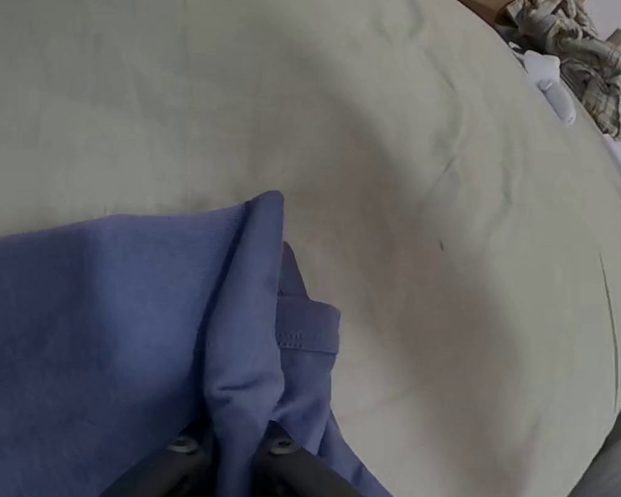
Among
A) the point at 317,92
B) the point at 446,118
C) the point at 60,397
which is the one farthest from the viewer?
the point at 446,118

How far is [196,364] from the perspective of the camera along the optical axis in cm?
11.2

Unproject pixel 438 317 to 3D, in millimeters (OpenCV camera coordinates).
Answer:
(65, 33, 170)

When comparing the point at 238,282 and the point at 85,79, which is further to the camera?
the point at 85,79

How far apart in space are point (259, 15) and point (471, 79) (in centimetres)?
21.0

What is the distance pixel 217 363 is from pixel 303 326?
0.131ft

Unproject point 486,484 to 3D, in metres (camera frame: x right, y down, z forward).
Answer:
(0.101, 0.120, 0.146)

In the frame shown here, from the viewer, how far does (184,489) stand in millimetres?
65

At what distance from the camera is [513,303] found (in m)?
0.195

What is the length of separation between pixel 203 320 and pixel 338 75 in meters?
0.192

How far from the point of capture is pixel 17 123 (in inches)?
5.29

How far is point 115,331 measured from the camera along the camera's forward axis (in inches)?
4.26

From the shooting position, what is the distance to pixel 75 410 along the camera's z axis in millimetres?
96

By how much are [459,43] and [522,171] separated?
0.636ft

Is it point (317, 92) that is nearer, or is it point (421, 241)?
point (421, 241)

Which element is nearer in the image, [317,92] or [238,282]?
[238,282]

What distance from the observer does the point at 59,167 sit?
0.437ft

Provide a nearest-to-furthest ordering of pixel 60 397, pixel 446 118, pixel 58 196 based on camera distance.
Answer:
1. pixel 60 397
2. pixel 58 196
3. pixel 446 118

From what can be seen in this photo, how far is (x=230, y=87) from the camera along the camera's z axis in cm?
18.9

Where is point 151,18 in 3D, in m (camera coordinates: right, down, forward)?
(-0.105, -0.172, 0.203)

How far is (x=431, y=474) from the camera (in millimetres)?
138

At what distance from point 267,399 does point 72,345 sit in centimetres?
7.3
